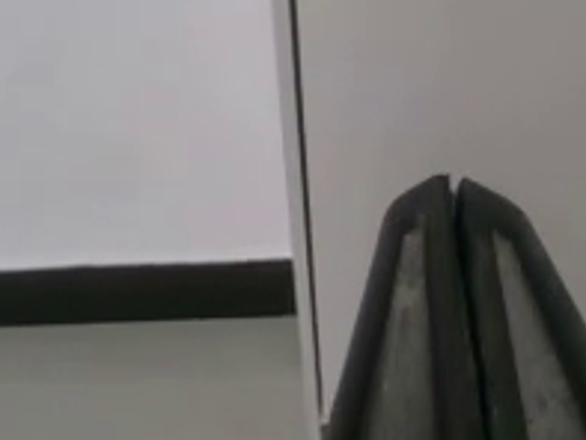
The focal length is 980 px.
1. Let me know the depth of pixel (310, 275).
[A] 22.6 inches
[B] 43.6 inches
A
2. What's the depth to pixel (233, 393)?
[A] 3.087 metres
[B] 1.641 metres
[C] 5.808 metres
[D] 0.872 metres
D
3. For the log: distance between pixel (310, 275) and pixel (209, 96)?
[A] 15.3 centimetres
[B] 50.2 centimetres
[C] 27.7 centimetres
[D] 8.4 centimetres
C
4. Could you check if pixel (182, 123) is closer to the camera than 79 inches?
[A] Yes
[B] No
A
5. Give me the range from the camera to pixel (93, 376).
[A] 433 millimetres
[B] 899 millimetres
B
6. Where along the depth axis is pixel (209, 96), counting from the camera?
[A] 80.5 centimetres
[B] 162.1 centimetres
A
